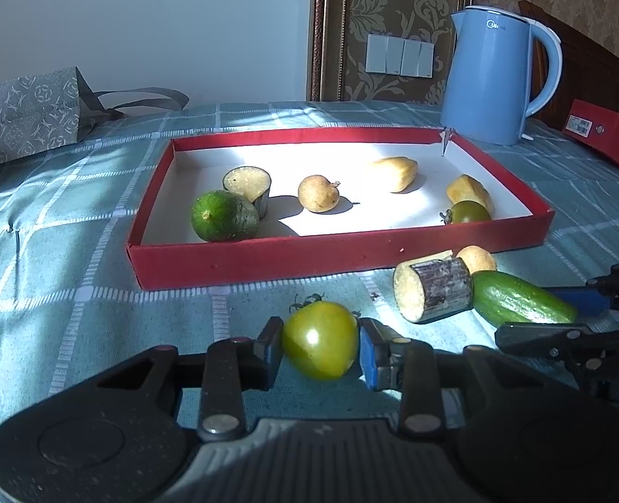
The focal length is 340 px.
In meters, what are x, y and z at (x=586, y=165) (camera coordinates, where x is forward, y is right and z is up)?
(0.480, 0.523, 0.159)

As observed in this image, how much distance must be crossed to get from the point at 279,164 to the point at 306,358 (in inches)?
9.59

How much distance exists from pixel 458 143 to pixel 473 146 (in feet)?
0.095

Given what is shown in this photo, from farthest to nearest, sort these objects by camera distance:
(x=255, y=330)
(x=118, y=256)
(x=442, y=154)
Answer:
(x=442, y=154) > (x=118, y=256) > (x=255, y=330)

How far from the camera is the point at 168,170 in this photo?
29.4 cm

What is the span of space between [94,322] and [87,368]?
0.106ft

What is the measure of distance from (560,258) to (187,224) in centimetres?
30.8

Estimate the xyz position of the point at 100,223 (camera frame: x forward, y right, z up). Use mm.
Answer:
(249, -175, 22)

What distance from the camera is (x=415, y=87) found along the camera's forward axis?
2.405ft

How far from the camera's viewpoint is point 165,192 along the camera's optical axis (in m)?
0.272

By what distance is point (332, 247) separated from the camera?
19.7cm

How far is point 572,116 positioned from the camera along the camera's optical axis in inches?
23.25

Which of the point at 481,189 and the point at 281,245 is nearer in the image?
the point at 281,245

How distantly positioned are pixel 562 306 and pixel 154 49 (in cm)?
78.9

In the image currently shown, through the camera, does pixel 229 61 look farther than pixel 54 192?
Yes

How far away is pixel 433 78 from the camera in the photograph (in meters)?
0.729

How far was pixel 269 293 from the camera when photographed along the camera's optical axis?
0.200 meters

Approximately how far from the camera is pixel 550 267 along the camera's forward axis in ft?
0.747

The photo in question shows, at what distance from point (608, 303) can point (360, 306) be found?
166mm

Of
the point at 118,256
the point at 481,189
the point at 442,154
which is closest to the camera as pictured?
the point at 118,256

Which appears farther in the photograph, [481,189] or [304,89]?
[304,89]

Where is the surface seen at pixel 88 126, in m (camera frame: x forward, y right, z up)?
(0.447, -0.360, 0.198)

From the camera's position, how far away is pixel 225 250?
184 mm
